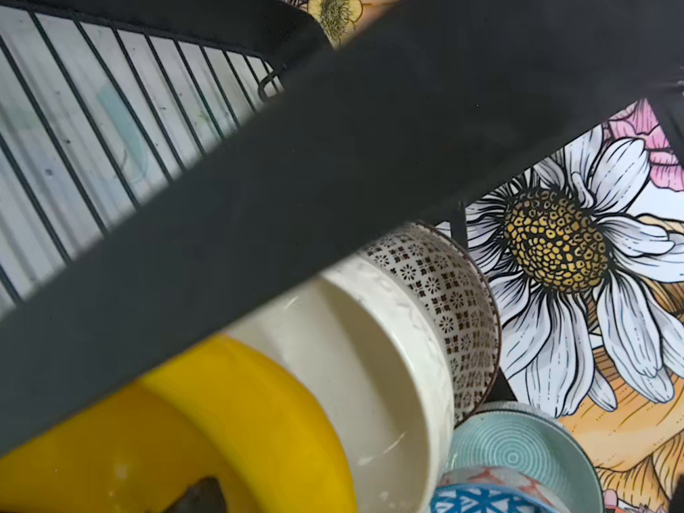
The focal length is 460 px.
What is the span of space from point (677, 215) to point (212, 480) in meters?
0.381

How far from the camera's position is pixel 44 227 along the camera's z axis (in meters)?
0.216

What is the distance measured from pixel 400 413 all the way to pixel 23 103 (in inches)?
8.08

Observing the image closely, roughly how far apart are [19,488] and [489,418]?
207 mm

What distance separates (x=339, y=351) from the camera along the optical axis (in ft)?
0.526

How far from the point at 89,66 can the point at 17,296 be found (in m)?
0.124

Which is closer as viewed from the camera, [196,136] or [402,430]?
[402,430]

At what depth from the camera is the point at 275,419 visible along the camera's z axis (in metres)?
0.113

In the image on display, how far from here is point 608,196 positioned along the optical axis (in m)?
0.348

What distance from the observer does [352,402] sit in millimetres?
161

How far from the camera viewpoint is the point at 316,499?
11.0 centimetres

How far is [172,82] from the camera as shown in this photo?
29.9cm

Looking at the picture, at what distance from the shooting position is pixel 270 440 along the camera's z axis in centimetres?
10.8

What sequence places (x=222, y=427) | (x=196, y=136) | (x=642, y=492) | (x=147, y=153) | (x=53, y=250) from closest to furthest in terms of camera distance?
(x=222, y=427) → (x=53, y=250) → (x=147, y=153) → (x=196, y=136) → (x=642, y=492)

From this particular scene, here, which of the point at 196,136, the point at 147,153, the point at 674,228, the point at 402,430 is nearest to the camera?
the point at 402,430

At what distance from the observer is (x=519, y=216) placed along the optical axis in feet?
1.284

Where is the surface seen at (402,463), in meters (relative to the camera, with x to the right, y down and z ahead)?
(0.021, 0.065, 0.154)

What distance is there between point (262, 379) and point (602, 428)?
405mm

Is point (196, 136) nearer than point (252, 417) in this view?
No

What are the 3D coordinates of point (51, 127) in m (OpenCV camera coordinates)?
(-0.123, -0.054, 0.237)

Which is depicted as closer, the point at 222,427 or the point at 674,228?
the point at 222,427

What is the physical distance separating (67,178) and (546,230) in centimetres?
33.5

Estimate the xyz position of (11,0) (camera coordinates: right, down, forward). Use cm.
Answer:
(-12.9, -9.8, 22.0)
